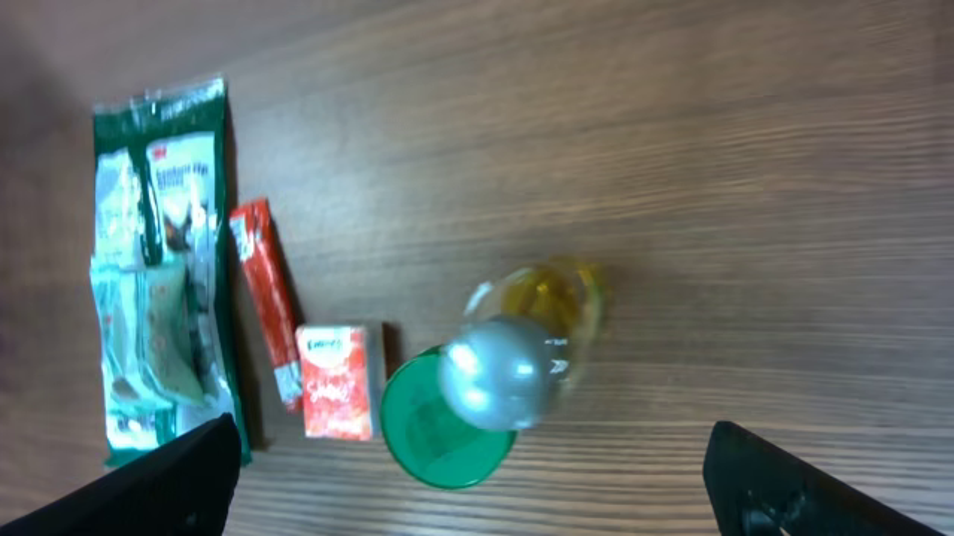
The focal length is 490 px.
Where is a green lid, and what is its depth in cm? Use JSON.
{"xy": [449, 453], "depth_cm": 22.6}
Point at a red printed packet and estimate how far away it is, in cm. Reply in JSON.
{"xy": [339, 349], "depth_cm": 30.8}
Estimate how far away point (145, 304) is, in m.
0.335
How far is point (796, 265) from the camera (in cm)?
25.0
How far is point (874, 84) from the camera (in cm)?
23.6
